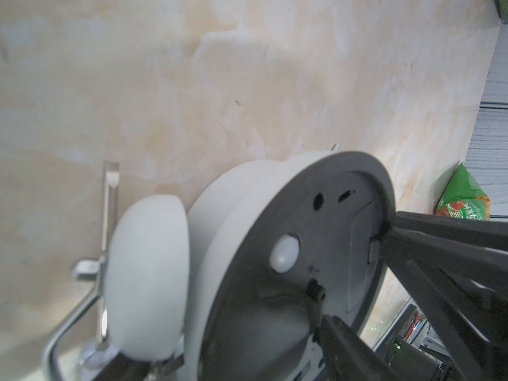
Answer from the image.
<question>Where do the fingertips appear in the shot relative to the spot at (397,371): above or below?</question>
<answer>In the shot, the fingertips are above the spot at (397,371).</answer>
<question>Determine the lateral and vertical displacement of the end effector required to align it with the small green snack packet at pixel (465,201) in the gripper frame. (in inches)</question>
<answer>It's 12.4in to the right and 1.8in down in the gripper's frame.</answer>
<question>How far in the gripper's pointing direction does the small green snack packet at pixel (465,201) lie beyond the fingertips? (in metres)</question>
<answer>About 0.198m along the axis.</answer>
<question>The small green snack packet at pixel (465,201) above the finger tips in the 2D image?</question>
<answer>Yes.</answer>
